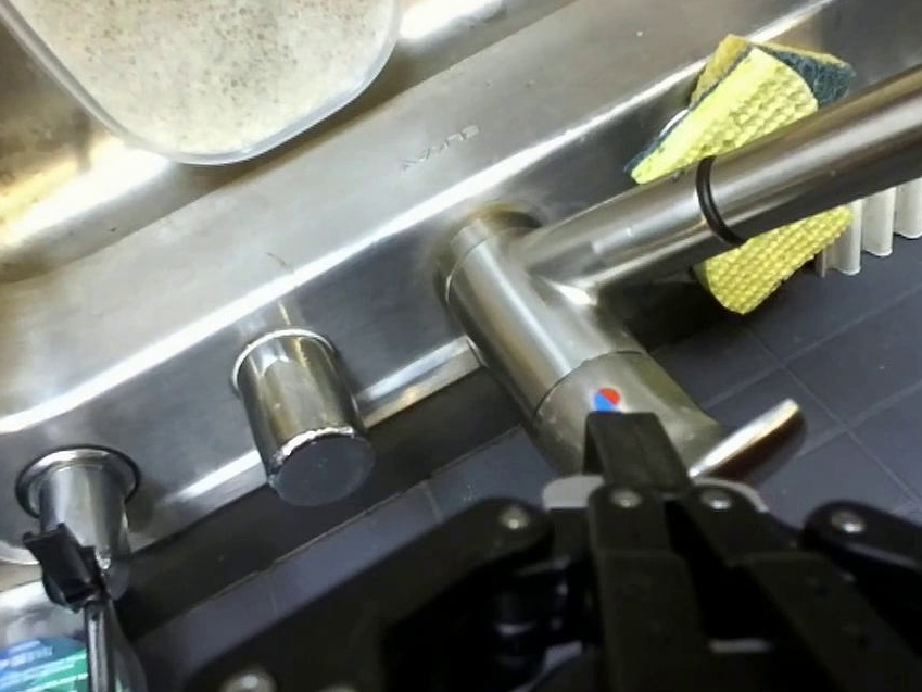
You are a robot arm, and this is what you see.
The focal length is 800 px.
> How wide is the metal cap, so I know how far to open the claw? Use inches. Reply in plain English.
A grasp on the metal cap requires a jaw opening of about 1.6in.
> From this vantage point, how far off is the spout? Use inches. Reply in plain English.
The spout sits 8.1in from the camera.
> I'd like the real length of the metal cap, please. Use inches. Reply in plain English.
The maximum extent of the metal cap is roughly 3.0in.
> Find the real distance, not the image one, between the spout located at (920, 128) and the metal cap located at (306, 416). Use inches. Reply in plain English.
The distance of the spout from the metal cap is about 8.7in.
